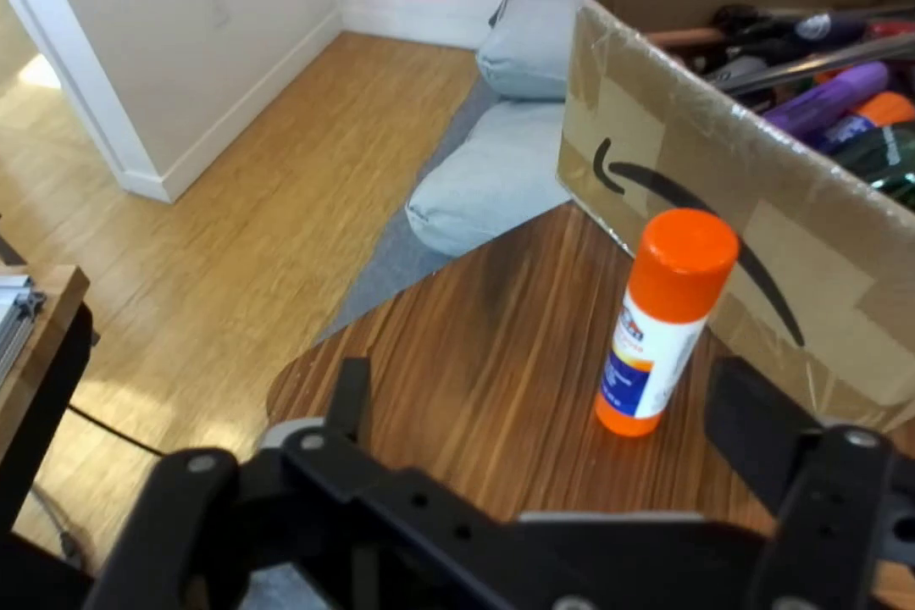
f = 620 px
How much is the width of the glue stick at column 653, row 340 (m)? 0.025 m
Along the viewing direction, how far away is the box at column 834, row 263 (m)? 0.207 m
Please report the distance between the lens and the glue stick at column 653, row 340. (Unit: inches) 7.9 in
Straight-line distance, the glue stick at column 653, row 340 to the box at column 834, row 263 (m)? 0.068 m
